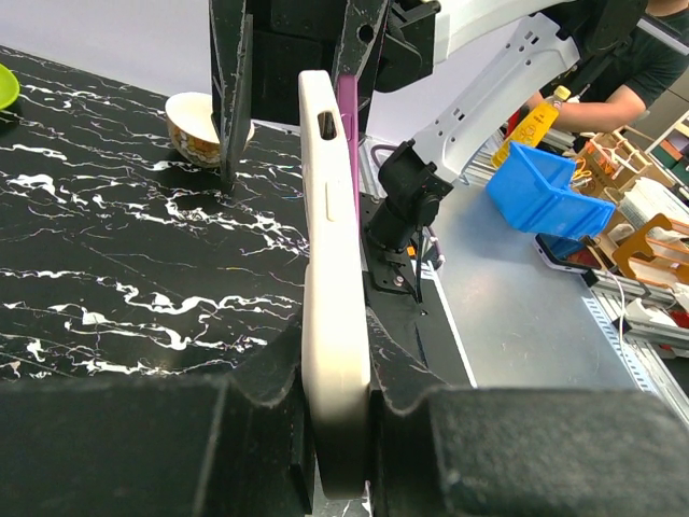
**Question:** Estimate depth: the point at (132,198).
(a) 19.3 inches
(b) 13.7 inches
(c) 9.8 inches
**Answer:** a

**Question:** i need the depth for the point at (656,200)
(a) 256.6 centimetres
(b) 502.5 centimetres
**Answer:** a

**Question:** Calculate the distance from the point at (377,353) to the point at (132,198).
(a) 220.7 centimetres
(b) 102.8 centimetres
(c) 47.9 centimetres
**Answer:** c

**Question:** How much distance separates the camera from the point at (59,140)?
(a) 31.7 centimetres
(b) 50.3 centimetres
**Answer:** b

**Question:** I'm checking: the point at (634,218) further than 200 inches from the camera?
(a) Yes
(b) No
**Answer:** b

